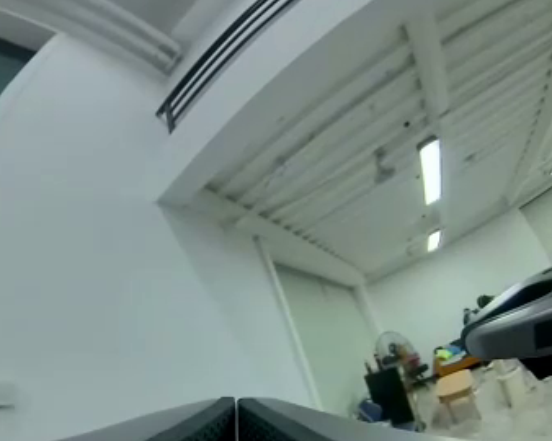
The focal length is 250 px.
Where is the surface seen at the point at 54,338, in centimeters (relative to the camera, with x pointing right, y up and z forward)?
(-80.4, -40.0, 60.8)

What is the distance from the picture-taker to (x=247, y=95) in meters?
1.320

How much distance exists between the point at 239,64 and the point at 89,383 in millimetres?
1843

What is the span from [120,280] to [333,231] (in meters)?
2.804

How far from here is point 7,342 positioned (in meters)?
0.462

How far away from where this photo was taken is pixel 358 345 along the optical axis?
3629 mm

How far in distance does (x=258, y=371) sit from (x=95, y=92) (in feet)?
8.335

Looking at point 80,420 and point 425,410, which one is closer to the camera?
point 80,420

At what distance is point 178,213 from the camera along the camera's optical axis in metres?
1.690

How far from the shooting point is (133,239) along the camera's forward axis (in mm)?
1209

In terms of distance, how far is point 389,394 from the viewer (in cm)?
219.6

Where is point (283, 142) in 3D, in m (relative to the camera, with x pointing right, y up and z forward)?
(0.064, 0.601, 1.955)

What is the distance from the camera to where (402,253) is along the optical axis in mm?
4973

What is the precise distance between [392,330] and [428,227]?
2.252 m

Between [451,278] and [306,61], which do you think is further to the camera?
[451,278]

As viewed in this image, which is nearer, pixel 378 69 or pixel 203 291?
pixel 203 291

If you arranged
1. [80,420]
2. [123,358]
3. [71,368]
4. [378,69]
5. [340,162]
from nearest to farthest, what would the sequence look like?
1. [80,420]
2. [71,368]
3. [123,358]
4. [378,69]
5. [340,162]

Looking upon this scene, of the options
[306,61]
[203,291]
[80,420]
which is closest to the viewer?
[80,420]

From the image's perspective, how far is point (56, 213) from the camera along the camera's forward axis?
904mm

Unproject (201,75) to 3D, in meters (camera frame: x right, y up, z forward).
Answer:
(-0.612, 1.326, 2.095)

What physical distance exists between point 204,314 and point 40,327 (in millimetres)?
877

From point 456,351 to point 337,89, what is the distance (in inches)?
199.97

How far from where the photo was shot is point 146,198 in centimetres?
149.2
